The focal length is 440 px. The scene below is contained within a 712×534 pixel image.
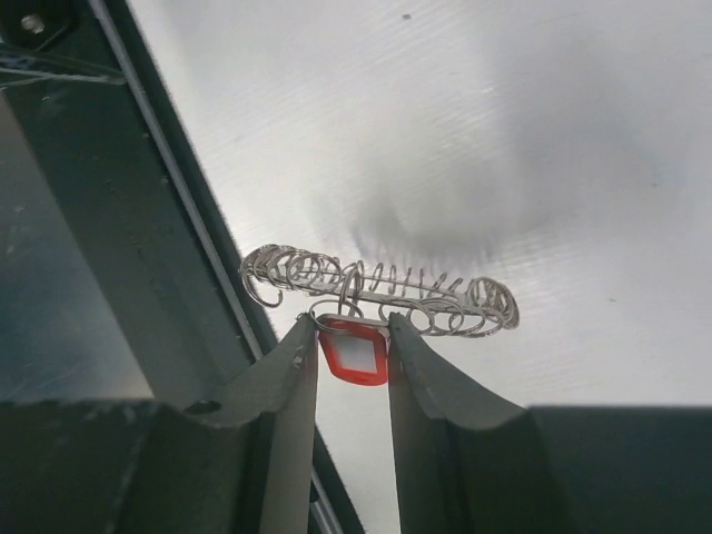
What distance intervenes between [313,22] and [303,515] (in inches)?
11.97

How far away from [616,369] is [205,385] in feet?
1.154

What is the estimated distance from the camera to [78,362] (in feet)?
1.536

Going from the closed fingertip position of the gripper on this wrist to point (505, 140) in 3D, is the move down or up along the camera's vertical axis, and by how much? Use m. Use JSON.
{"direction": "up", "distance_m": 0.104}

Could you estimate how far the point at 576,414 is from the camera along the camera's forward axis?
3.3 centimetres

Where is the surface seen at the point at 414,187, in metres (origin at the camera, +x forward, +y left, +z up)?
(0.308, -0.041, 0.061)

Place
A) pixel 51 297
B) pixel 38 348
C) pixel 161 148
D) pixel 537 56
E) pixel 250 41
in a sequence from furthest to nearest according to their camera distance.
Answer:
1. pixel 38 348
2. pixel 51 297
3. pixel 161 148
4. pixel 250 41
5. pixel 537 56

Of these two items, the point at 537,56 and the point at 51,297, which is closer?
the point at 537,56

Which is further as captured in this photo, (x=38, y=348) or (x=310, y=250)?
(x=38, y=348)

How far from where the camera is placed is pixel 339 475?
40.5cm

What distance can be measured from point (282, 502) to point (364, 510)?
0.385 m

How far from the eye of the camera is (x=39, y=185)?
1.353 feet

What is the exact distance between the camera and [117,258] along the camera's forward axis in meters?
0.408

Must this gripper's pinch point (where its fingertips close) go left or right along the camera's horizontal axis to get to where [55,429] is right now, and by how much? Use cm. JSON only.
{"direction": "left", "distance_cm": 2.1}

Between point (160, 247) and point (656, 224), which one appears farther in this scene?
point (160, 247)

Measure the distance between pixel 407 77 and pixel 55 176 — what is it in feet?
1.112

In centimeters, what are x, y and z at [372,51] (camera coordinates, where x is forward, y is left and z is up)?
(29.2, -1.0, 14.9)

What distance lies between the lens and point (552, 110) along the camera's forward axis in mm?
269

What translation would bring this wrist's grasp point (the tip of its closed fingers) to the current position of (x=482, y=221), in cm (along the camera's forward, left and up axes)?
(15.1, -8.8, 5.3)

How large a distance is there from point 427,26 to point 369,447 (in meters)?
0.334

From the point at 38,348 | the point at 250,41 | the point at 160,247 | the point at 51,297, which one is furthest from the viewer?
the point at 38,348

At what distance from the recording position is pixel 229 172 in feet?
1.148

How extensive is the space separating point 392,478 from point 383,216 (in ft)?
0.772

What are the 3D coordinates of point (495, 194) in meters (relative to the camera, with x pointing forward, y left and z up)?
(0.293, -0.094, 0.053)

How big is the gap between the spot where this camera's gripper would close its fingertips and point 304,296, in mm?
216

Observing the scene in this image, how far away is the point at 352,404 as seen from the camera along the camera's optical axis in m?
0.377

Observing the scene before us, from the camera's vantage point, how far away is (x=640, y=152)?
0.261m
